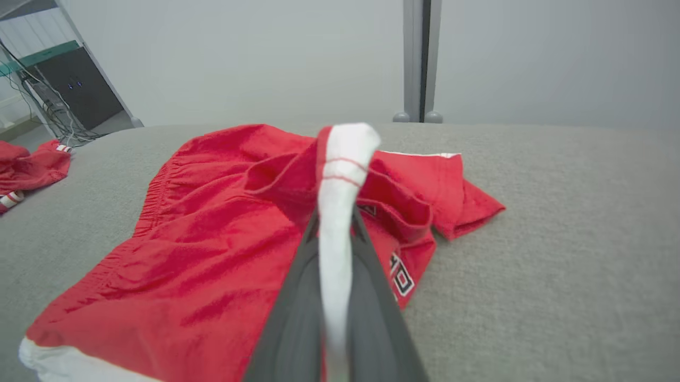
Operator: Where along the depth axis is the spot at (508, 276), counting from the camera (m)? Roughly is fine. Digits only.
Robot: 0.15
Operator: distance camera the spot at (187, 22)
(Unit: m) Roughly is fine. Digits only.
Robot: 0.62
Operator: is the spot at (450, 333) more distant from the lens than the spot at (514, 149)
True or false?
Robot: False.
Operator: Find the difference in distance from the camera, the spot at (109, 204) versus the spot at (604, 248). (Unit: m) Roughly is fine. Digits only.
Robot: 0.12
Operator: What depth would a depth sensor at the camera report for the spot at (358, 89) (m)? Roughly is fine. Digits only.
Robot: 0.59
